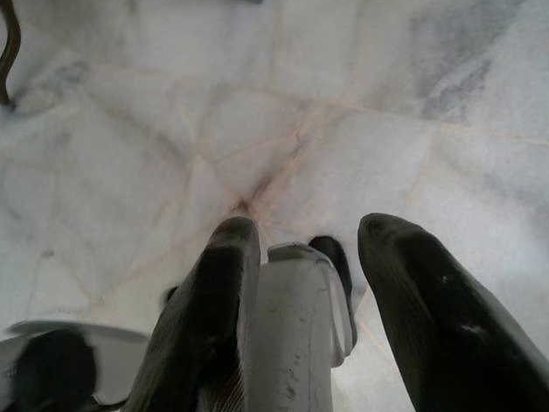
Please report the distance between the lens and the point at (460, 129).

The z-distance from the camera to the point at (460, 129) is 58.4 cm.

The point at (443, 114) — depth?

The point at (443, 114) sits 59.0 cm from the camera.

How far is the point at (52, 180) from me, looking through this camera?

The distance between the lens and the point at (52, 180) is 80.7 cm.

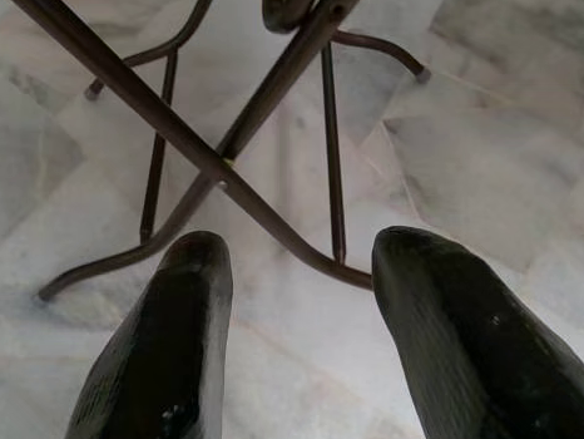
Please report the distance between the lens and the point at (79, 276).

The z-distance from the camera to the point at (79, 276) is 67.8 cm.

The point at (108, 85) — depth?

The point at (108, 85) sits 37.5 cm from the camera.

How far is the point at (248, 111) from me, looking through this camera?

The distance between the lens and the point at (248, 111) is 44.3 cm.

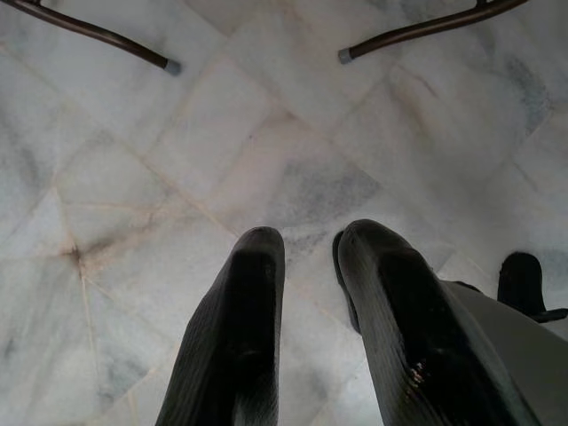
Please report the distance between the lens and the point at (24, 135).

The z-distance from the camera to the point at (24, 135) is 71.9 cm.

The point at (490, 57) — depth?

The point at (490, 57) sits 69.0 cm from the camera.

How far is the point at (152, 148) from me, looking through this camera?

The distance between the lens and the point at (152, 148) is 70.2 cm.

